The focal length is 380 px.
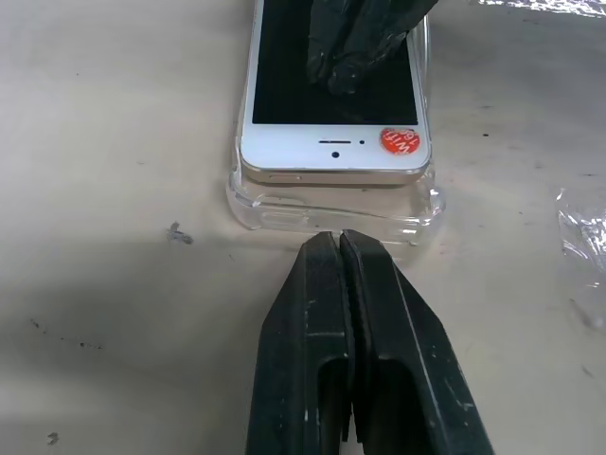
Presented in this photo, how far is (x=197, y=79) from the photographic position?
0.135 m

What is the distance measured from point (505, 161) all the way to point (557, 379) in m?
0.067

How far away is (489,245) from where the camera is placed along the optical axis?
0.106m

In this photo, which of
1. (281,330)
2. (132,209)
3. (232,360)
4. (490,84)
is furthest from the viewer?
(490,84)

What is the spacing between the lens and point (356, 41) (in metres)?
0.105

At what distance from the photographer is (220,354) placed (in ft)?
0.293

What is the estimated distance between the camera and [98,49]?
0.141 metres

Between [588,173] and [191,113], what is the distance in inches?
5.19

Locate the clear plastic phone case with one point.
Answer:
(330, 209)

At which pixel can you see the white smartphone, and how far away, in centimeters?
[332,152], 10.9 centimeters

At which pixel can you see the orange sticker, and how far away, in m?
[400,139], 0.110 m

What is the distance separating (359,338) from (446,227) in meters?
0.060

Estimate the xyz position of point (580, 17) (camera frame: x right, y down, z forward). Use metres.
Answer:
(0.119, -0.091, 0.160)

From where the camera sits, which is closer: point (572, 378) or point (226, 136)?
point (572, 378)

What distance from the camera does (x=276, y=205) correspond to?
0.357ft

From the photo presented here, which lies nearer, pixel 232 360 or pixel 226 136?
pixel 232 360

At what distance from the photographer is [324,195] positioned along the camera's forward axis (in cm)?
11.1

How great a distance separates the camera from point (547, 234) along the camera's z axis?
10.9 centimetres

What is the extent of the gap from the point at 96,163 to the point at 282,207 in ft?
0.200

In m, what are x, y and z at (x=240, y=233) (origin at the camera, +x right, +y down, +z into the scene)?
(-0.018, 0.002, 0.106)
